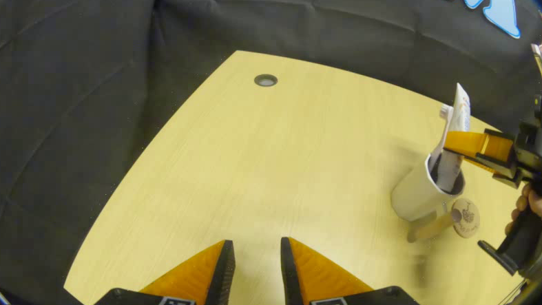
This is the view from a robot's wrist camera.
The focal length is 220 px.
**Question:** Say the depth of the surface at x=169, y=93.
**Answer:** The surface at x=169, y=93 sits about 33.2in away.

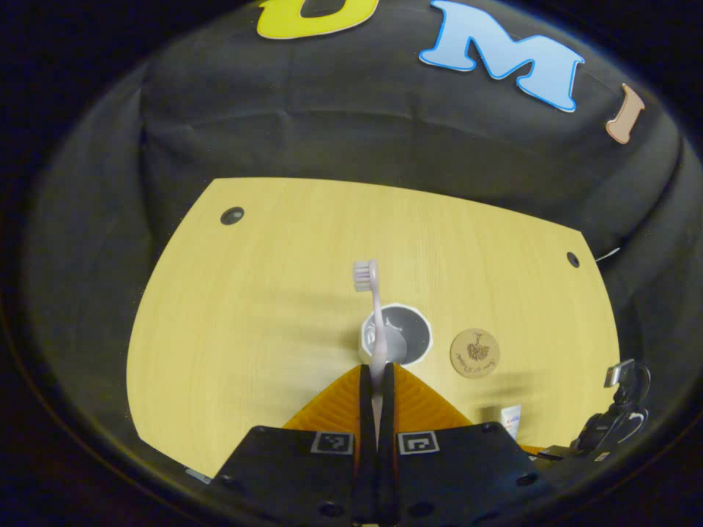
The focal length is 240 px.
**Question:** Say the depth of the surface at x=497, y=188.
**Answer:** The surface at x=497, y=188 sits about 19.8in away.

